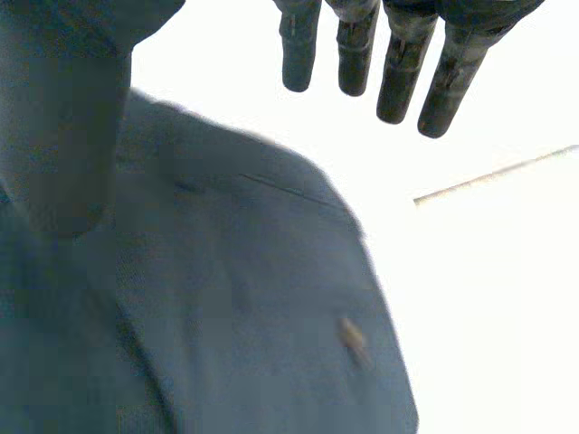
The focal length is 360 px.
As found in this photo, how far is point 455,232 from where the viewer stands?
2.546ft

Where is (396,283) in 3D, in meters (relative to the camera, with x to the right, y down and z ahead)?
(0.186, 0.117, 0.599)

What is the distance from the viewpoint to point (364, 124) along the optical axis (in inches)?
29.26

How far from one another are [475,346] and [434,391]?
122 millimetres

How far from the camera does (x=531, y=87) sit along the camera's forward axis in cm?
67.1

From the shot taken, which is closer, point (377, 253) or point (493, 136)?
point (377, 253)

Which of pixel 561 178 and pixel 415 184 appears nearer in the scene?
pixel 561 178

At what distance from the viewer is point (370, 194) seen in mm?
625

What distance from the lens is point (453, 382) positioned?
61.0cm

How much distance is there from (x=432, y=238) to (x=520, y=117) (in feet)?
0.985

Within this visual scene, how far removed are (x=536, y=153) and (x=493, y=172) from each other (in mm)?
91

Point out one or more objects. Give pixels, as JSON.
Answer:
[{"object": "shorts", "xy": [227, 299]}]

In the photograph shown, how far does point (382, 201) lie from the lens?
0.671 m

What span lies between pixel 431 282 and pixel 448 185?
25.9cm

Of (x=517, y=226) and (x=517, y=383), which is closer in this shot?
(x=517, y=383)

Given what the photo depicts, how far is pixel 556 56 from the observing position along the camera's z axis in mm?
621

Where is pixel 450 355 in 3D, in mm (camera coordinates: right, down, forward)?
(297, 256, 638)

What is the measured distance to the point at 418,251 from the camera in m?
0.775
